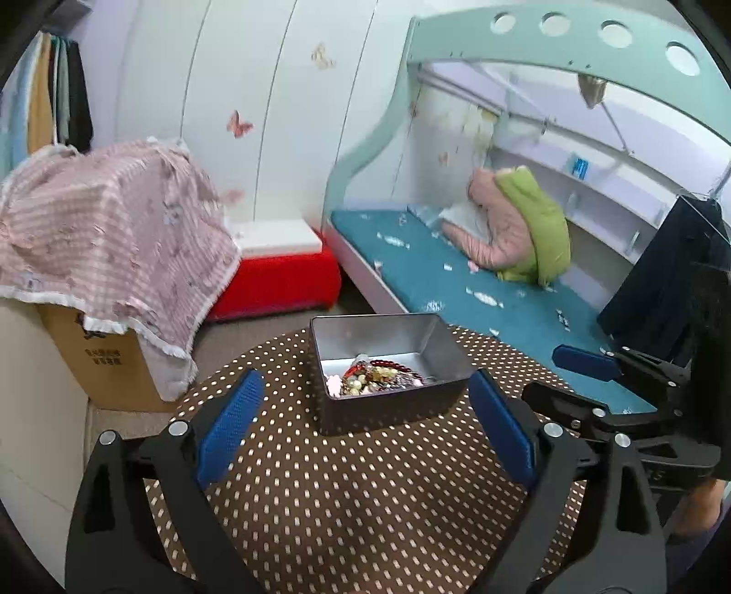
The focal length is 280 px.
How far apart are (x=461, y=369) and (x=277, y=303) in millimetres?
1126

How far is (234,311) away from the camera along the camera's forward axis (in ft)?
3.82

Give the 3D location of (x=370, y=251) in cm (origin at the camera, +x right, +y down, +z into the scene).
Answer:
(2.1, -17.9, 118.6)

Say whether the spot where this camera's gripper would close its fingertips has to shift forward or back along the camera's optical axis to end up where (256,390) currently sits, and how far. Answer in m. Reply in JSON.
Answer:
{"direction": "back", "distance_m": 0.023}

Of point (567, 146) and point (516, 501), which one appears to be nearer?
point (516, 501)

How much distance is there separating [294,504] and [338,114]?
1466 mm

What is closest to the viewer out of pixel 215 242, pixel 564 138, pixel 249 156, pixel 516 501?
pixel 516 501

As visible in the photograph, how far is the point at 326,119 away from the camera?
1.18m

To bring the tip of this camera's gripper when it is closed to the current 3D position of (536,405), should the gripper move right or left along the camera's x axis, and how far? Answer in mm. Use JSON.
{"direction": "right", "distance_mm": 96}

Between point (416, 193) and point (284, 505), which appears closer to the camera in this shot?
point (284, 505)

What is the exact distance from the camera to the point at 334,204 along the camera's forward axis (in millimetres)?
1460

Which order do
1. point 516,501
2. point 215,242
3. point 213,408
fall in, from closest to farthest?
point 213,408 → point 516,501 → point 215,242

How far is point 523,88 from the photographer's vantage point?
1.32 m

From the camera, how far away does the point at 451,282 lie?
1.11 meters

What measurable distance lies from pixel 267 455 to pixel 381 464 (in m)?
0.10

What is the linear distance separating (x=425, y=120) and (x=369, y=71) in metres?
0.46

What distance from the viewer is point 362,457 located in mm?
222

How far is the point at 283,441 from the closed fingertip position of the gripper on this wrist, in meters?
0.15

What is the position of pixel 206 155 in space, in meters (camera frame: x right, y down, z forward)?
(-0.724, -0.631, 1.014)

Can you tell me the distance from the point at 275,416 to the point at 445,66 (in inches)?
69.42

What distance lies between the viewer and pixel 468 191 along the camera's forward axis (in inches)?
56.68

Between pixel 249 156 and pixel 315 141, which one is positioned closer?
pixel 249 156

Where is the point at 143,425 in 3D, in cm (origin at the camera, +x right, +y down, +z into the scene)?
(-79.9, 47.3, 68.6)

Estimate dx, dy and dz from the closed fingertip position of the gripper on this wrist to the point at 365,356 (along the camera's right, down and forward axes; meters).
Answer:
(0.000, 0.036, 0.183)

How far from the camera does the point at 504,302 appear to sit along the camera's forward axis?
3.526 ft

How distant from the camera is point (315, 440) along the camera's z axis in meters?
0.23

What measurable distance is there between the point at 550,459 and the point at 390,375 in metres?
0.23
